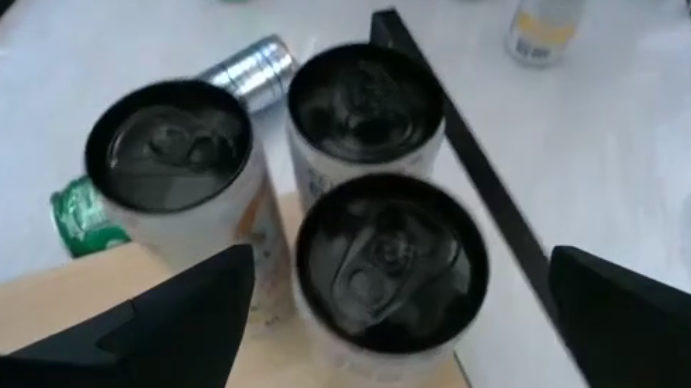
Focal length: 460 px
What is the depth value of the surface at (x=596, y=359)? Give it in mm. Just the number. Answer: 87
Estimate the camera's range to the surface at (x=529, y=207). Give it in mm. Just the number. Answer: 361
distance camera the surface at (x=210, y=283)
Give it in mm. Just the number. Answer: 83
